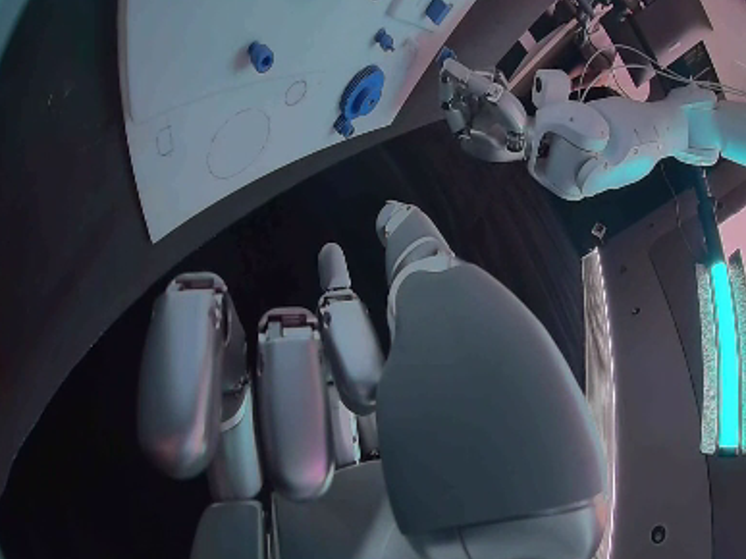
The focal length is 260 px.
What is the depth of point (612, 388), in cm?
137.4
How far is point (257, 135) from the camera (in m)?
0.191
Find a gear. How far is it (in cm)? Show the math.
Location: (359, 89)
Opposite edges: (338, 131), (380, 68)
Size in the image = sqrt((380 - 338)^2 + (131 - 68)^2) = 76 px
Actual size ≈ 7.7 cm
Depth = focal length * actual size / size in the image = 260 * 7.7 / 76 = 26.3 cm
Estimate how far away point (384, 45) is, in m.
0.208
